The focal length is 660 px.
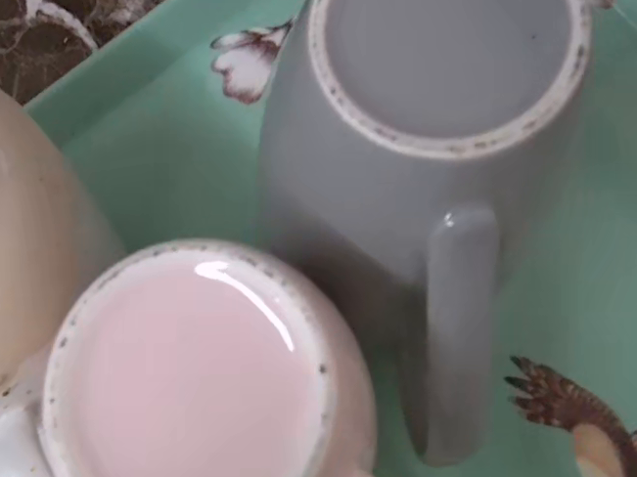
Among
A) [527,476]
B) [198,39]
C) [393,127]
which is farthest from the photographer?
[198,39]

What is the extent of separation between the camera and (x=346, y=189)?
0.139 m

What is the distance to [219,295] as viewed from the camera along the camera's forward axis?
0.118 m

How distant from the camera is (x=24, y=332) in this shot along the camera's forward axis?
0.465ft

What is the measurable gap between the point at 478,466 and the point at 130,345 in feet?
0.442

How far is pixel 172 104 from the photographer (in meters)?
0.249

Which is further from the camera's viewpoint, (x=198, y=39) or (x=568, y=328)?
(x=198, y=39)

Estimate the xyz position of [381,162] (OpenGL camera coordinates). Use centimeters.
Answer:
(1.0, 1.3, -13.1)

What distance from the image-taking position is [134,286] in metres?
0.117

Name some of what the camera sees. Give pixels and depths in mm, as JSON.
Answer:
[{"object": "grey mug", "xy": [437, 42], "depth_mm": 139}, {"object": "pink mug", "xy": [184, 410], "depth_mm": 111}]

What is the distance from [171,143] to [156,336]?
0.140 metres

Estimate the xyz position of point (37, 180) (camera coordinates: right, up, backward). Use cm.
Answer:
(-6.6, 1.3, -14.7)

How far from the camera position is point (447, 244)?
13.9 centimetres

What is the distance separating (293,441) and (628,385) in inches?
5.84

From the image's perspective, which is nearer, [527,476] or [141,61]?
[527,476]

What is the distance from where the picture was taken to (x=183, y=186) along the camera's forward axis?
0.781ft

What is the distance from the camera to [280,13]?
0.263 metres

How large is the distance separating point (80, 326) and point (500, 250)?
0.286 feet
